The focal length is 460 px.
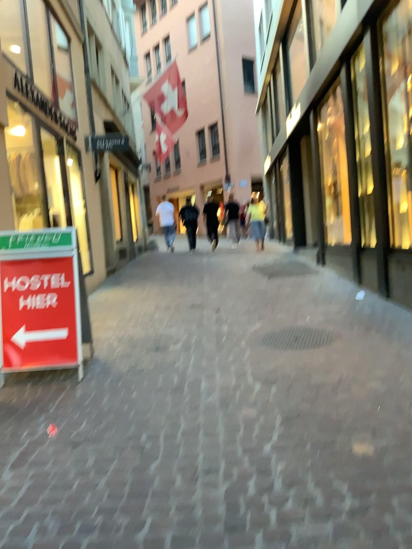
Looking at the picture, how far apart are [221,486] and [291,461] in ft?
1.28

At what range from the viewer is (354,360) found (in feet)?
11.8

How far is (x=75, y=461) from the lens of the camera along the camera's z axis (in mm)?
2396

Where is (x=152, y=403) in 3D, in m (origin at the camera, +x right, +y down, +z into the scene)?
(-0.36, 0.93, 3.13)

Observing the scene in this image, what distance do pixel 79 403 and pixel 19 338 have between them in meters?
0.76

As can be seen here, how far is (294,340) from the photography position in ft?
14.2

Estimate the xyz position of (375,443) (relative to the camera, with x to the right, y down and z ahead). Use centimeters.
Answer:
(87, 89, 232)

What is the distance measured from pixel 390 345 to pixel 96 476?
2688 millimetres

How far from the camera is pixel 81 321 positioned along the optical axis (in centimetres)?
397

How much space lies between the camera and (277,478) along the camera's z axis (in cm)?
212

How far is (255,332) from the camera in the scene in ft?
15.6

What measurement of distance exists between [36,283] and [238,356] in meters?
1.81

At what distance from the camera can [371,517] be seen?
180cm

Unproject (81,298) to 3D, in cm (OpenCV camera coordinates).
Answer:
(-107, 26, 395)

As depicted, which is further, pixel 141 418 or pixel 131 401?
pixel 131 401

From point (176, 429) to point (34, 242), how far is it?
1.96m

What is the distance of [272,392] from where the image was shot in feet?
10.4

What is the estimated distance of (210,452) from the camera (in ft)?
7.96

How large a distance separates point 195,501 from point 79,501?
0.52m
